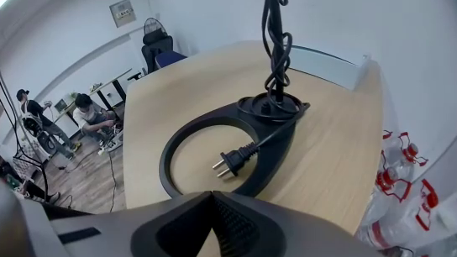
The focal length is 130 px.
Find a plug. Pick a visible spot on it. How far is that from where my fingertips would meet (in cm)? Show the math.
Where the fingertips would meet: at (206, 191), depth ≈ 10.7 cm
Plug: at (235, 159), depth ≈ 13.5 cm
Forward = object depth − fingertip depth = 13.5 − 10.7 = 2.8 cm
Right of the fingertips ≈ 3.0 cm
Down from the fingertips ≈ -2.2 cm
Total distance = √(forward² + right² + down²) = √(2.8² + 3.0² + (-2.2)²) = 4.7 cm
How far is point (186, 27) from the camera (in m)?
1.581
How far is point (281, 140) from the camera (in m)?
0.142
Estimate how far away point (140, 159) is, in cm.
19.2
